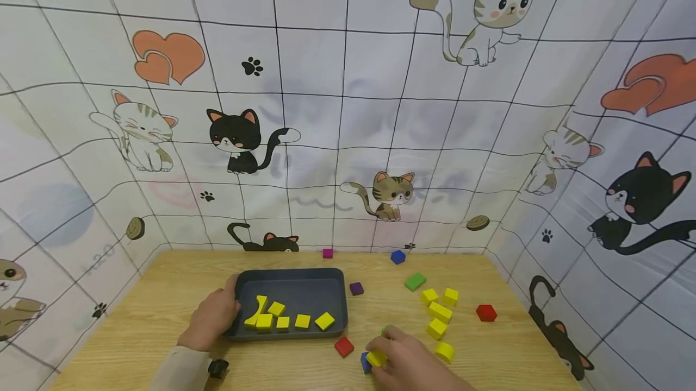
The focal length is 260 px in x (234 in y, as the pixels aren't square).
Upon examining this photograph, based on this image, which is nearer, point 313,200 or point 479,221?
point 313,200

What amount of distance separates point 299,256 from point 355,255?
0.557 feet

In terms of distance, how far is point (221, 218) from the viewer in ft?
2.27

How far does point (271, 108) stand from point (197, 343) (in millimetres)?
495

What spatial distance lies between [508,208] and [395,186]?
0.33 metres

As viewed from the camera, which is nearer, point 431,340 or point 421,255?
point 431,340

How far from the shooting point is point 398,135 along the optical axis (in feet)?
1.84

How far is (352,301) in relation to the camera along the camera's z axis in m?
0.65

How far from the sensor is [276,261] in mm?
746

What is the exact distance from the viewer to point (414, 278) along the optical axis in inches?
27.94

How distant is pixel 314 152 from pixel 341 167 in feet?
0.25

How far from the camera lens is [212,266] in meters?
0.72

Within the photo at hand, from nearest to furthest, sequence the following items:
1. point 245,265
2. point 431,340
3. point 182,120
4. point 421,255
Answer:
point 182,120 < point 431,340 < point 245,265 < point 421,255

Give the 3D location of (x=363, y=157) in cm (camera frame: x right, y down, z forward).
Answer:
(4.6, -10.1, 59.8)

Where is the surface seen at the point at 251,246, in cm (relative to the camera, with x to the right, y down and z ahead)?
(-27.6, 16.8, 77.1)

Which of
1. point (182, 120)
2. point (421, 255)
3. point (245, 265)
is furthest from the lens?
point (421, 255)

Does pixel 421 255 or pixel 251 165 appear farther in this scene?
pixel 421 255

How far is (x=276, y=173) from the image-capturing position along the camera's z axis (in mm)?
609

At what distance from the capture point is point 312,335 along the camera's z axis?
55.7 cm

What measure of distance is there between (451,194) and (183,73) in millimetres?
653

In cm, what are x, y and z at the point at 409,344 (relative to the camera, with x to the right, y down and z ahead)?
(10.5, 26.4, 41.3)

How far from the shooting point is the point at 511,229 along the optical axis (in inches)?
27.44

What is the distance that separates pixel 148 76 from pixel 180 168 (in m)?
0.21
